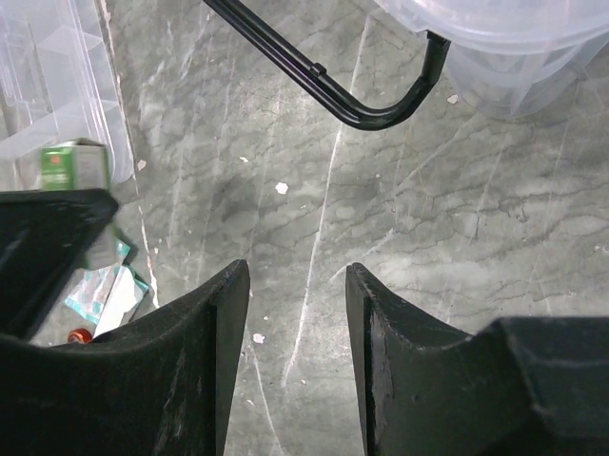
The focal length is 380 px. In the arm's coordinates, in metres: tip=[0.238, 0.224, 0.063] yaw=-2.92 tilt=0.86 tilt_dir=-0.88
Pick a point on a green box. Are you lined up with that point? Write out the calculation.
Green box: pixel (72, 165)
Going straight down, the gripper lands at: (353, 245)
Gap right in the image ≈ -0.104 m
Gap up in the image ≈ 0.041 m
Image right, in the arm's axes = (cos(yaw), sin(yaw)) = (cos(-2.92), sin(-2.92)) = (-0.976, -0.220)
Image up, in the arm's axes = (-sin(yaw), cos(yaw)) = (0.220, -0.976)
Move = gap right × image right + gap up × image up = -0.104 × (-0.976, -0.220) + 0.041 × (0.220, -0.976) = (0.111, -0.017) m
Goal = tip + move = (0.238, 0.224) + (0.111, -0.017) = (0.349, 0.207) m
Length of the move = √(0.111² + (-0.017)²) = 0.112 m
Lined up (within 0.02 m)? 0.112 ≥ 0.02, so no
